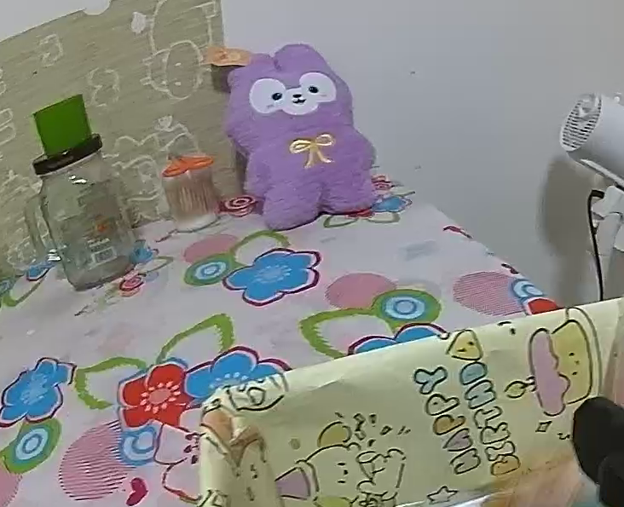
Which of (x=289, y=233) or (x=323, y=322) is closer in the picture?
(x=323, y=322)

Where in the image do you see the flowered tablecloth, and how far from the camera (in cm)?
(72,322), 45.0 cm

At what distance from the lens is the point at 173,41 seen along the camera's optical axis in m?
0.57

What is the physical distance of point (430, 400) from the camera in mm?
172

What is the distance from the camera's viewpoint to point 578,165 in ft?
2.54

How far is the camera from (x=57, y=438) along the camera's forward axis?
0.31 metres

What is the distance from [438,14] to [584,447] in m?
0.65

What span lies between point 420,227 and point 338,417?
1.132 feet

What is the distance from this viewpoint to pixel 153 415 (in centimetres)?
31.2

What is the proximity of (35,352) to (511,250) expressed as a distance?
2.281ft

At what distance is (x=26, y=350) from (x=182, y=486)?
0.852 ft

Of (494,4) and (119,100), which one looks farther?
(494,4)

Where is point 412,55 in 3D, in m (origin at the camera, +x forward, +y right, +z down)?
(0.646, 0.118, -0.264)

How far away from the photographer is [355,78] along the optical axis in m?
0.64

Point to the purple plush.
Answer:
(303, 133)

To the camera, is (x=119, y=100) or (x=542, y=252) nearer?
(x=119, y=100)

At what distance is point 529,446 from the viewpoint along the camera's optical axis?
18.7 cm

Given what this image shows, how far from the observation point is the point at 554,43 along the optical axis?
0.68 metres

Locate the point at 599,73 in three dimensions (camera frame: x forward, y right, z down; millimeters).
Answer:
(710, 427, -312)
